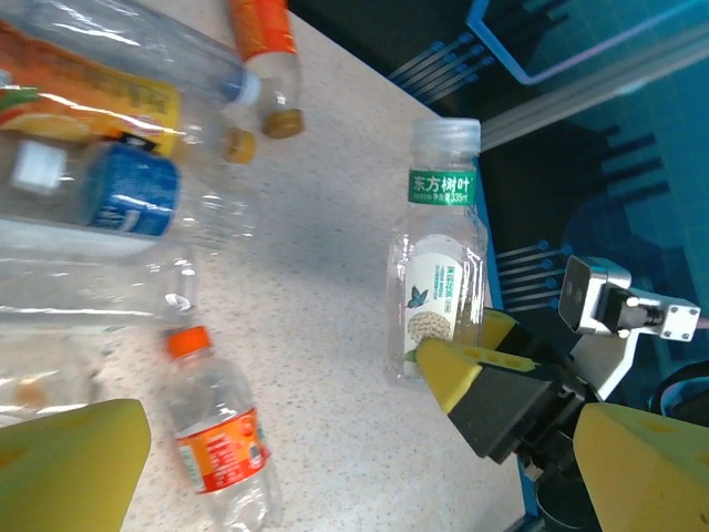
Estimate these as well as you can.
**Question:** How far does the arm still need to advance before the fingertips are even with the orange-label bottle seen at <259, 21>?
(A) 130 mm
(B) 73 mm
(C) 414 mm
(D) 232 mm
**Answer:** (C)

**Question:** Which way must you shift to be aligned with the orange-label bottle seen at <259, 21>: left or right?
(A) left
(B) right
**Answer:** (A)

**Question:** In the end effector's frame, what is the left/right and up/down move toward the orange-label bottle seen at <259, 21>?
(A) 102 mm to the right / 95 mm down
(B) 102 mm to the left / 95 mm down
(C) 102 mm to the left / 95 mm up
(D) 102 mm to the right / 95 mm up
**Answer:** (C)

